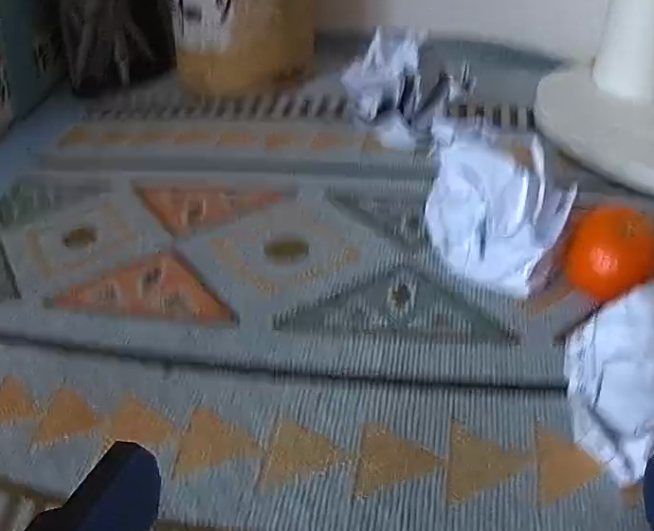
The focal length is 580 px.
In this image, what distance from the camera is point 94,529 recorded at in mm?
79

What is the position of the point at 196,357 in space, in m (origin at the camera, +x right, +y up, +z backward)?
(-0.045, -0.031, -0.194)

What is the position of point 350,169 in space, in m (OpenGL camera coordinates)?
(0.011, 0.047, -0.283)

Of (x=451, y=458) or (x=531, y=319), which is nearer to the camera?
(x=451, y=458)

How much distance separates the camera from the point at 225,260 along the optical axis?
23.4 centimetres

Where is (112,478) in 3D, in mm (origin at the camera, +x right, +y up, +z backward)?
(-37, -35, -89)

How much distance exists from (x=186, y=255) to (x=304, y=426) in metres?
0.10

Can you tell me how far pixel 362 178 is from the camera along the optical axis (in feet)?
0.91

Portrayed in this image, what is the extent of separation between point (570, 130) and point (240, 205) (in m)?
0.18

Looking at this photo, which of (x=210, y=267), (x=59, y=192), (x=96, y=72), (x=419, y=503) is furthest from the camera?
(x=96, y=72)

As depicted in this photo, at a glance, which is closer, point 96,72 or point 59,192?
point 59,192

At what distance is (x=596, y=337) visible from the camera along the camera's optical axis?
0.14 m

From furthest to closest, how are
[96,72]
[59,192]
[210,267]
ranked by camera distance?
[96,72] > [59,192] > [210,267]

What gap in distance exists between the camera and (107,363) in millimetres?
193

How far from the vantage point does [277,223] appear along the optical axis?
0.25 meters

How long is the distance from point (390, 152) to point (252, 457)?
7.16 inches

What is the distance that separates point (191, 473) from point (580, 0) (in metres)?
0.38

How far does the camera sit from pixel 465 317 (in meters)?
0.20

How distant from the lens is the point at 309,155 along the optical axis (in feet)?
0.97

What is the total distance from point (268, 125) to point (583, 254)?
19.5 centimetres

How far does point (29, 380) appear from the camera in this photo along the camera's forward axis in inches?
7.38

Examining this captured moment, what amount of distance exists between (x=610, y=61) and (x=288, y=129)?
20.1cm
